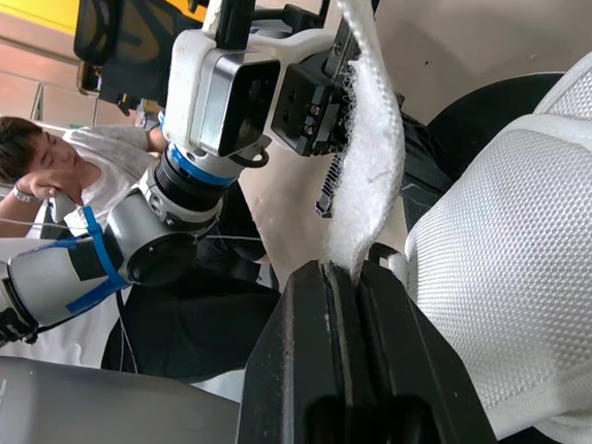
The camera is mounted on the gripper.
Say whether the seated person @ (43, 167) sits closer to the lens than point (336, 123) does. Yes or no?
No.

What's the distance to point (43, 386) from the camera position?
That's 27.9 cm.

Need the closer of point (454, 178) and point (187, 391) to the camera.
Closer: point (454, 178)

